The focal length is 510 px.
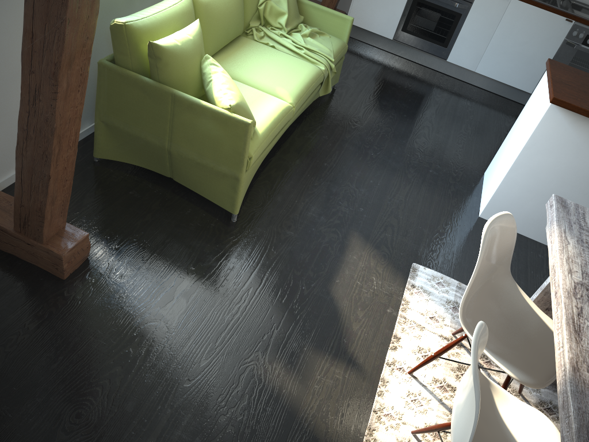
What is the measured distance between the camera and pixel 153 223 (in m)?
2.63

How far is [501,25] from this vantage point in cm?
480

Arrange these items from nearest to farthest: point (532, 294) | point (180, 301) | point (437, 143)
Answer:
point (180, 301), point (532, 294), point (437, 143)

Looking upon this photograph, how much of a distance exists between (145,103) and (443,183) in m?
2.13

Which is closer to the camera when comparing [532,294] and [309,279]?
[309,279]

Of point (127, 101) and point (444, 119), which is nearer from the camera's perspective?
point (127, 101)

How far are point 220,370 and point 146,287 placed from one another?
1.74 feet

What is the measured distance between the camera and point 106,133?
9.09 feet

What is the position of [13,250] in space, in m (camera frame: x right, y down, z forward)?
(-1.23, 0.13, 2.23)

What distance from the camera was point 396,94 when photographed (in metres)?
4.59

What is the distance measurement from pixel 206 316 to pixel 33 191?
34.4 inches

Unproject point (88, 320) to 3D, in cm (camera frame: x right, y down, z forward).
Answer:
(-85, 41, 211)

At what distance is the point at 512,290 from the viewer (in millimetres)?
2236

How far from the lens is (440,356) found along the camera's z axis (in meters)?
2.42

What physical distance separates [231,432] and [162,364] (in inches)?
15.4

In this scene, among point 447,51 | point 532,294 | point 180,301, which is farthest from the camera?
point 447,51

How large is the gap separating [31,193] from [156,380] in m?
0.88

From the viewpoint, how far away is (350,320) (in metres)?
2.46

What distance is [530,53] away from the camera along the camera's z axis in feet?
15.9

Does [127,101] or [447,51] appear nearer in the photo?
[127,101]

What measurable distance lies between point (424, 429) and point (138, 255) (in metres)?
1.48

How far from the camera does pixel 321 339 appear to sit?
2.33 metres

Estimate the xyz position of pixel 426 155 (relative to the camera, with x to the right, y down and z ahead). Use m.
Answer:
(1.01, -0.50, 3.89)
